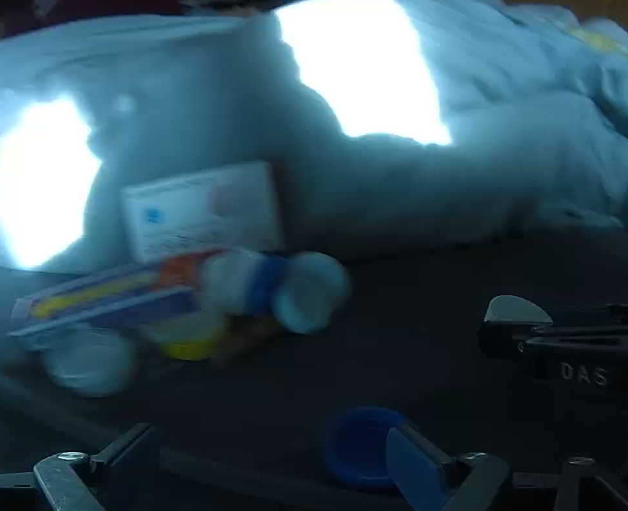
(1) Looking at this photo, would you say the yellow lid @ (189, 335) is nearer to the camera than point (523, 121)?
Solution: yes
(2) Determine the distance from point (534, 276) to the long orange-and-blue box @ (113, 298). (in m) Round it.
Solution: 0.29 m
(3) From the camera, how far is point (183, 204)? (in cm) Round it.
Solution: 32 cm
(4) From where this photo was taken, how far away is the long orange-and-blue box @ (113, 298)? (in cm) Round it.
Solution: 25 cm
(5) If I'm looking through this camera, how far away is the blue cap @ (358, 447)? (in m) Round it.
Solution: 0.20 m
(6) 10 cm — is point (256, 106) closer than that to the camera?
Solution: no
